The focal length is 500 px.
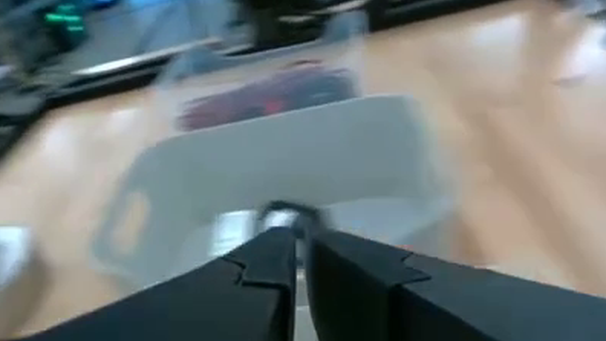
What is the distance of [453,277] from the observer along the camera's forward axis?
69 millimetres

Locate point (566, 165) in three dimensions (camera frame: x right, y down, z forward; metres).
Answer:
(0.180, -0.004, 0.364)

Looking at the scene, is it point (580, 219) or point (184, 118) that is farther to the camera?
point (184, 118)

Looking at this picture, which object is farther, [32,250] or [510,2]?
[510,2]

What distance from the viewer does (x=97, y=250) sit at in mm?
263

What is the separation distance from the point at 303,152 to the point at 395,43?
324 millimetres

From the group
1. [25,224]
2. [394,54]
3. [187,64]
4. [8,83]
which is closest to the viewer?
[25,224]

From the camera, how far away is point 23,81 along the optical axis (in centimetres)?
358.0

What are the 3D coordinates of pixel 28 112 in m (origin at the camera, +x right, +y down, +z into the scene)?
(-0.396, -0.084, 0.670)

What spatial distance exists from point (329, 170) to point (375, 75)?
231 millimetres

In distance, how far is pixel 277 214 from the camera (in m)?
0.329

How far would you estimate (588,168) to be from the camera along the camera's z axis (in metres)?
0.356

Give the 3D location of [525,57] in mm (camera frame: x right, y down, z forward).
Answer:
(220, -114, 520)

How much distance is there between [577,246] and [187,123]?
31.7 centimetres

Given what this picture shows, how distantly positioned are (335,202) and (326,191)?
0.011 metres

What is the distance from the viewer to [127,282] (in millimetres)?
262

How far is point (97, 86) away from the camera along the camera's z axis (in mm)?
709

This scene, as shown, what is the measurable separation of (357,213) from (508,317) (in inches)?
12.22

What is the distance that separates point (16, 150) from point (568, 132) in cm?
61.3

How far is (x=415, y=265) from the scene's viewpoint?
0.075 m

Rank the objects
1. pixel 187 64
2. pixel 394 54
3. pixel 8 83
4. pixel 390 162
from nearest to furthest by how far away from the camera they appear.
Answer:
pixel 390 162 < pixel 187 64 < pixel 394 54 < pixel 8 83

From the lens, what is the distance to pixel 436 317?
0.188 ft

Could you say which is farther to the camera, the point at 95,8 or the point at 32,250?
the point at 95,8
